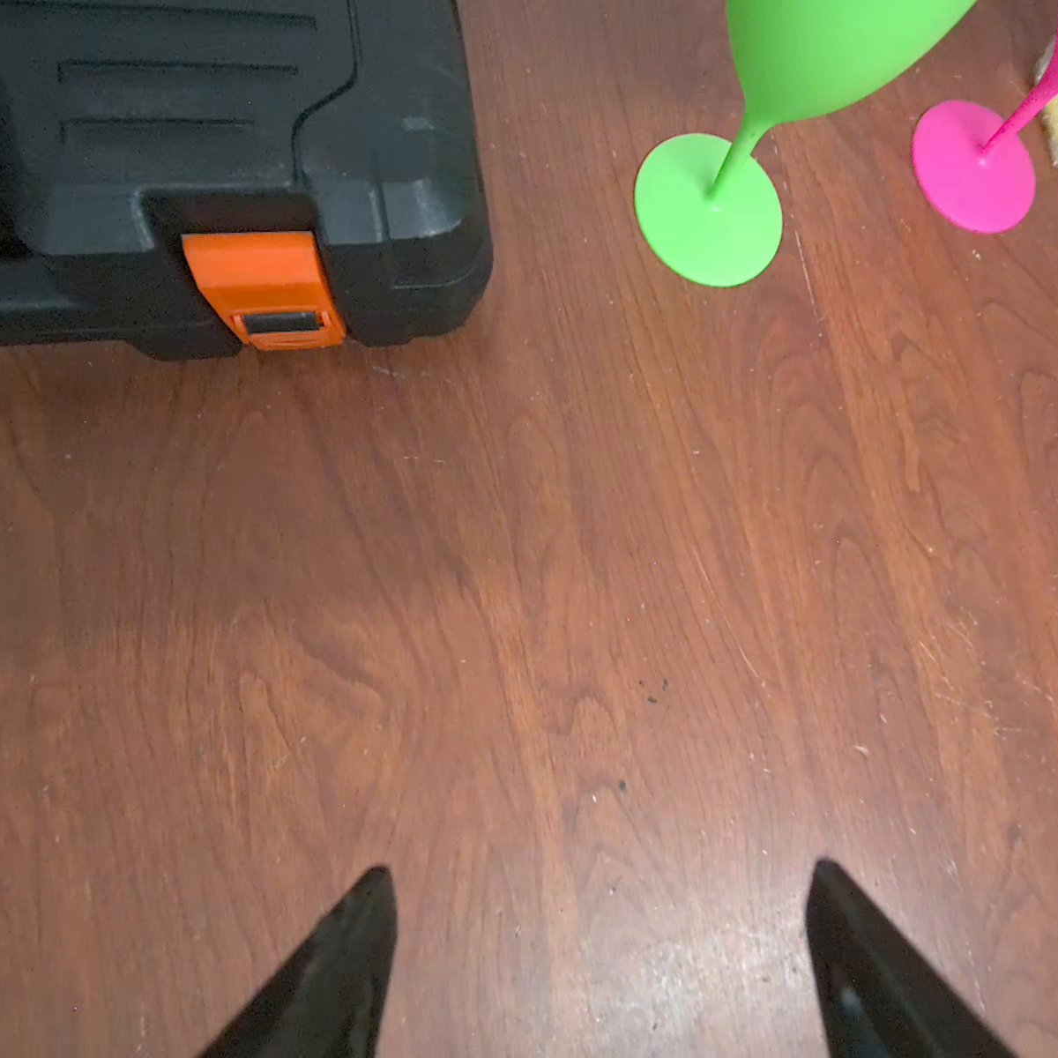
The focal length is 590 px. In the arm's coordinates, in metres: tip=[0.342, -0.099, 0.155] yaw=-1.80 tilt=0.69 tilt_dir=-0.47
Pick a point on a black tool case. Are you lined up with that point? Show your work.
Black tool case: at (94, 164)
Spot straight below the gripper: (542, 754)
Offset right in the image ≈ -0.127 m
Offset up in the image ≈ 0.154 m
Image right, in the arm's axes = (cos(yaw), sin(yaw)) = (cos(-1.80), sin(-1.80)) = (-0.227, -0.974)
Image up, in the arm's axes = (-sin(yaw), cos(yaw)) = (0.974, -0.227)
Move = offset right × image right + offset up × image up = -0.127 × (-0.227, -0.974) + 0.154 × (0.974, -0.227) = (0.179, 0.089) m
New position = tip + move = (0.342, -0.099) + (0.179, 0.089) = (0.521, -0.010) m
Length of the move = √(0.179² + 0.089²) = 0.200 m
Lined up (within 0.02 m)? 0.200 ≥ 0.02, so no
